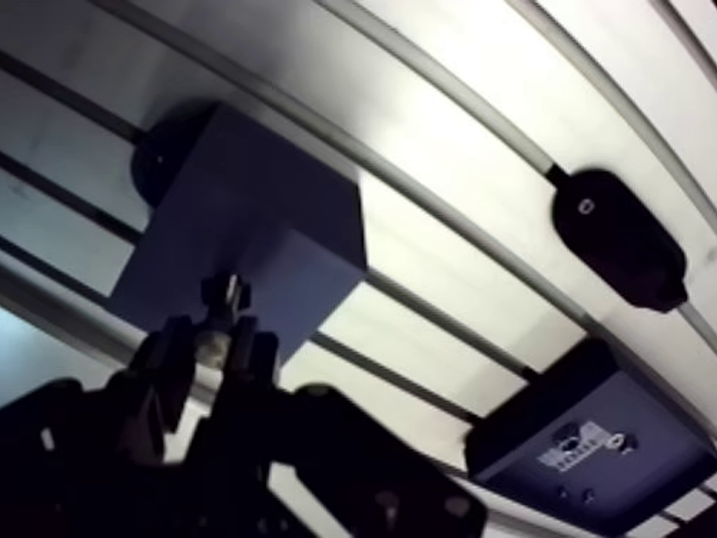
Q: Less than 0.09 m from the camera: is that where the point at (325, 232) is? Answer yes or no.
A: no
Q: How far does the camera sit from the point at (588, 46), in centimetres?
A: 21.7 cm
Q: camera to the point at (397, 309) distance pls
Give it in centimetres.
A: 29.5 cm
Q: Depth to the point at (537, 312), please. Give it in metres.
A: 0.300 m
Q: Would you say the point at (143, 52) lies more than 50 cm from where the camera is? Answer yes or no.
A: no
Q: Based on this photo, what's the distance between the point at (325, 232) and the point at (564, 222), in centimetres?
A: 13.1 cm
